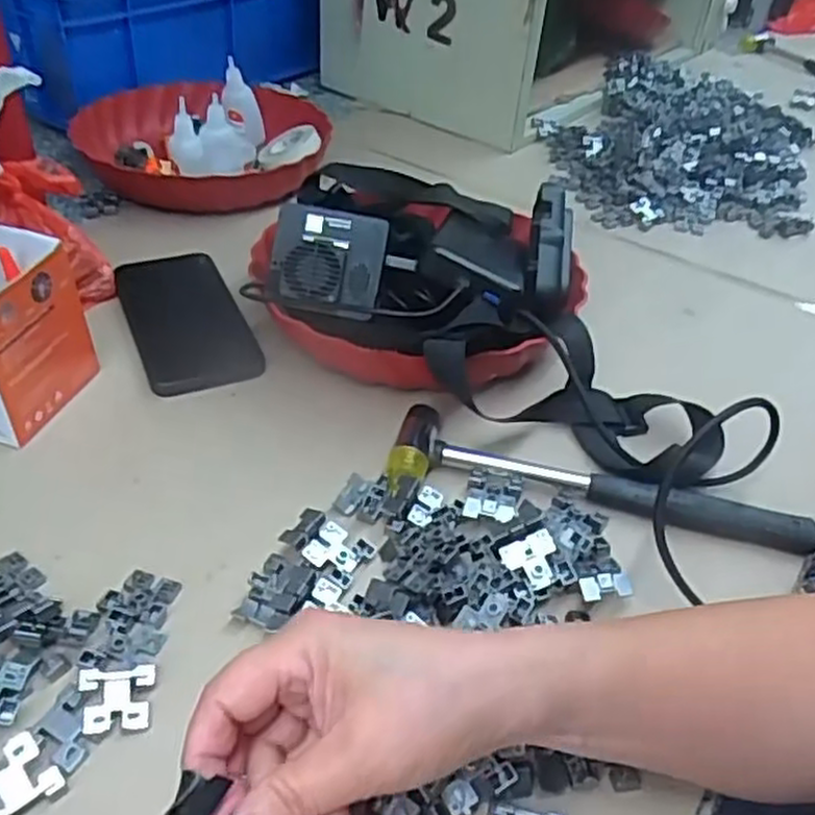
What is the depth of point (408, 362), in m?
0.528
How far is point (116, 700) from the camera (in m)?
0.344
